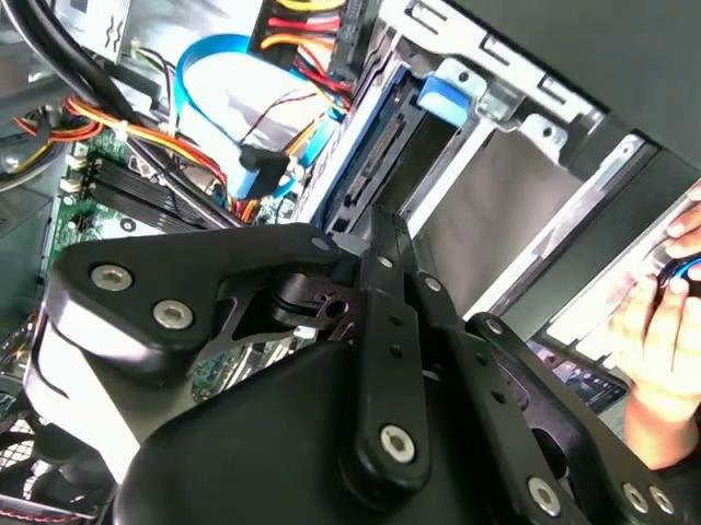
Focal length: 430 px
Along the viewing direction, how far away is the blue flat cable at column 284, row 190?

roughly 260 mm

